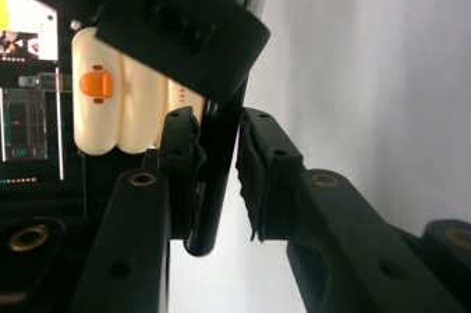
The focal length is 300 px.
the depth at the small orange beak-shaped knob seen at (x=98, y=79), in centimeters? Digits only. 20.5
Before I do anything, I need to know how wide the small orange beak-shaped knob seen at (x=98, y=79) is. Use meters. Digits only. 0.022
